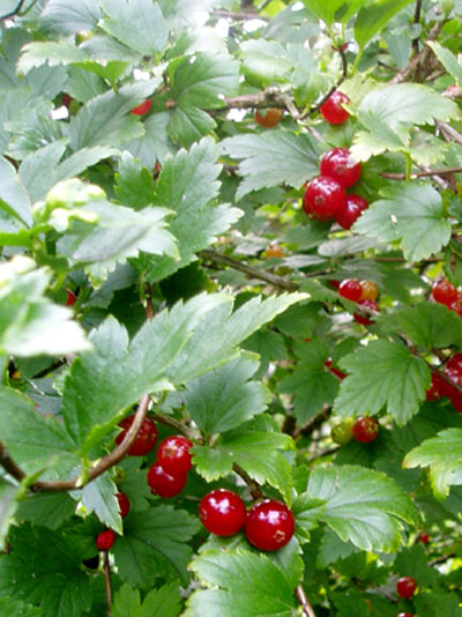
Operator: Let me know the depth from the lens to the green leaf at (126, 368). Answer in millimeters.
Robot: 124 mm, roughly.
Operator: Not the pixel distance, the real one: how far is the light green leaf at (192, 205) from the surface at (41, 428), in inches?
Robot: Close to 1.9 in.
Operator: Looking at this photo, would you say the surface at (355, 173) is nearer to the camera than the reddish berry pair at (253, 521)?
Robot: No
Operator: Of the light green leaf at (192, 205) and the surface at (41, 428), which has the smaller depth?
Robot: The surface at (41, 428) is nearer.
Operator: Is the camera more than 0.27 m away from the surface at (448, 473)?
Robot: No
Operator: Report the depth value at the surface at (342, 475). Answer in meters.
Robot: It's about 0.156 m away.
